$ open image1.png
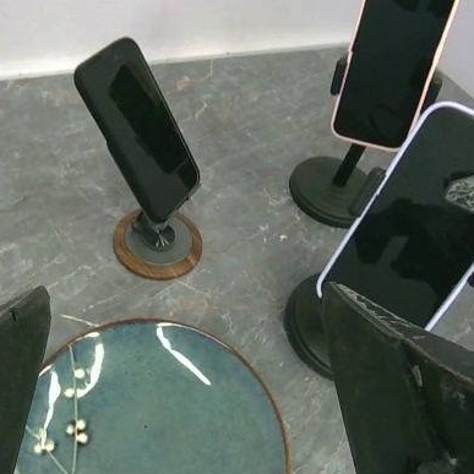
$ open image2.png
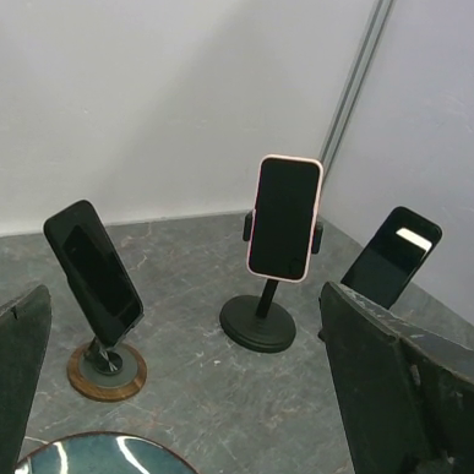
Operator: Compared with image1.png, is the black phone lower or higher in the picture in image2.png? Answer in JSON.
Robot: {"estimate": "lower"}
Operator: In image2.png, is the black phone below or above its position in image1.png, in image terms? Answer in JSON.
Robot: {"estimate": "below"}
